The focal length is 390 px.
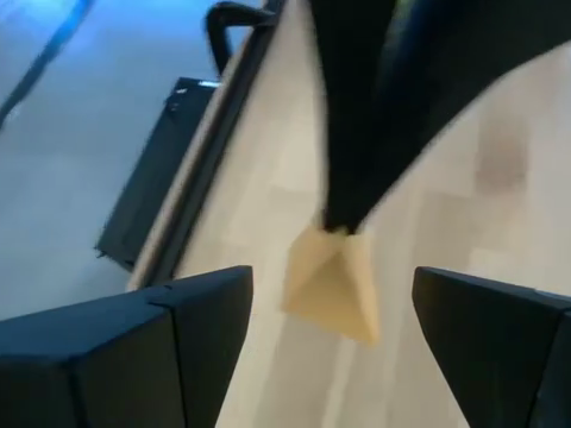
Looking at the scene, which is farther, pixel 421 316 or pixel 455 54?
pixel 421 316

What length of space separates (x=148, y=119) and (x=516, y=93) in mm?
1359

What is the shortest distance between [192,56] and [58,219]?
0.85 meters

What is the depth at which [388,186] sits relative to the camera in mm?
113

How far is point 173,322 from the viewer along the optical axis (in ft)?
0.20

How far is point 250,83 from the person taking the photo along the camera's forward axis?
1.390 feet

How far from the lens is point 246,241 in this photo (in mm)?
347

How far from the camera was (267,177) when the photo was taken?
0.38 meters

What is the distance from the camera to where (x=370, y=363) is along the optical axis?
0.29 meters

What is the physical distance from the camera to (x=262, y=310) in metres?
0.32

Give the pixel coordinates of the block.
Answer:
(330, 285)

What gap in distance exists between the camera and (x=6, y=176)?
1.41 m

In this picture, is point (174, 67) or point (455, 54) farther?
point (174, 67)

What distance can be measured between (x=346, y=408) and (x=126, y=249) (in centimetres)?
57.8

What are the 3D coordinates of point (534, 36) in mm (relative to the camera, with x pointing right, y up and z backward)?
(55, 40, -83)

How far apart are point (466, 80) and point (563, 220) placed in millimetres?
324

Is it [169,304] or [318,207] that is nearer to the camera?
[169,304]

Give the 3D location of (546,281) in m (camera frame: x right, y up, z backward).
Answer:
(0.219, -0.056, -0.312)
